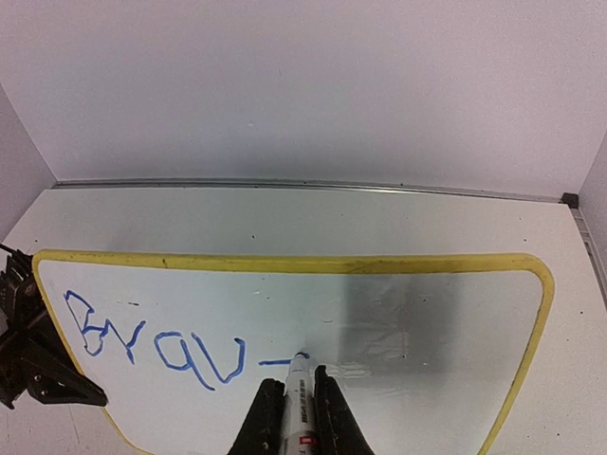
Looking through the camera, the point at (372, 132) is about 43.9 centimeters away.
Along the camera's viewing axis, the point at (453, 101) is 37.1 centimeters out.
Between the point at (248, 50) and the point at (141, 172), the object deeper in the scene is the point at (141, 172).
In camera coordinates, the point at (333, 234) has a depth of 42.5 centimeters.
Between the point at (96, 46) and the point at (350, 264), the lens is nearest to the point at (350, 264).
